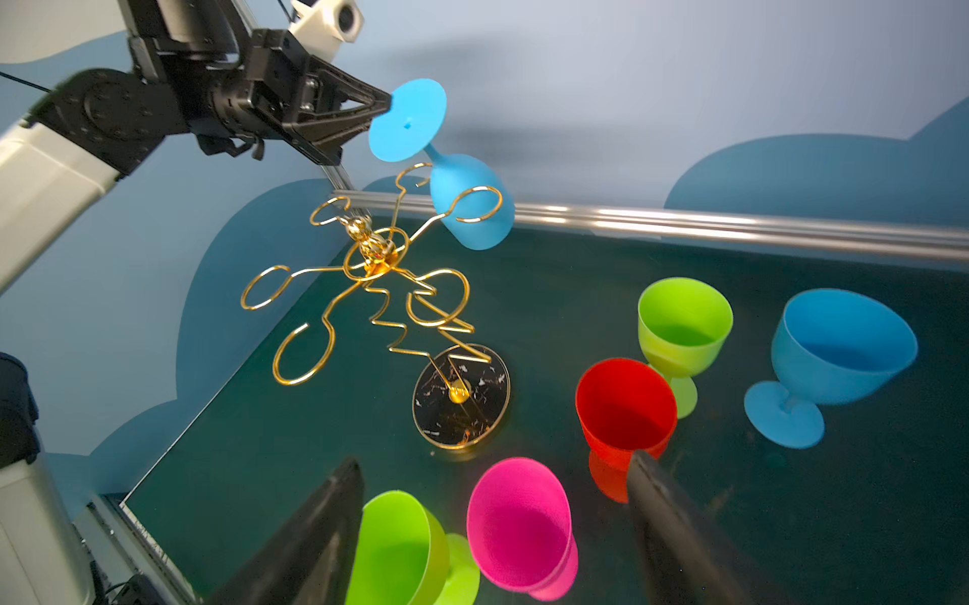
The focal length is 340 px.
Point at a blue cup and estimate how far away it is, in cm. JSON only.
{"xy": [846, 343], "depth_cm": 33.1}
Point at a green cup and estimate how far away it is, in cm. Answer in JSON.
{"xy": [684, 311], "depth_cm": 38.7}
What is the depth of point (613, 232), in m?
0.617
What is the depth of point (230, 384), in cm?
68.7
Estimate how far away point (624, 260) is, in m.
0.617
